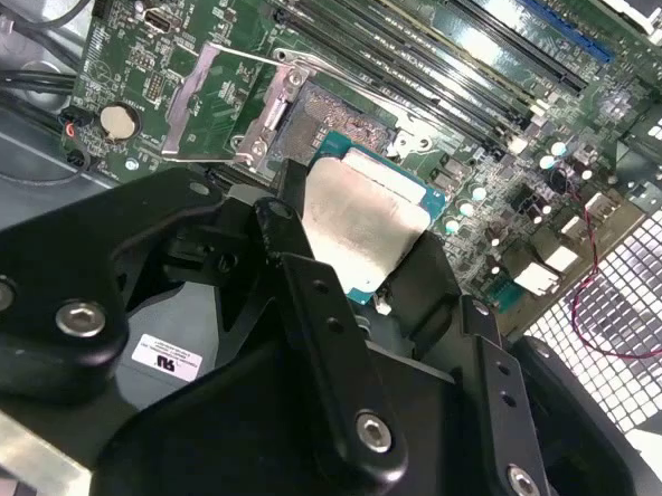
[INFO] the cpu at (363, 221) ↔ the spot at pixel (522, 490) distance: 3.7 inches
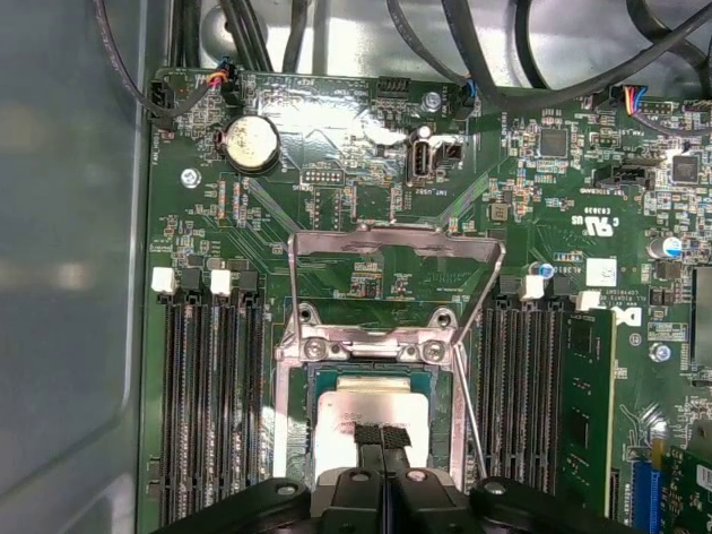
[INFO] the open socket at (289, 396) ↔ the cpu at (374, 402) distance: 1.3 inches
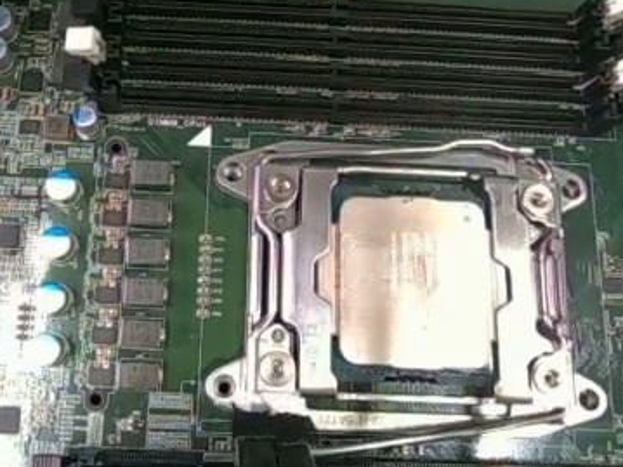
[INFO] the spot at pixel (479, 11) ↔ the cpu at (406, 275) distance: 3.3 inches
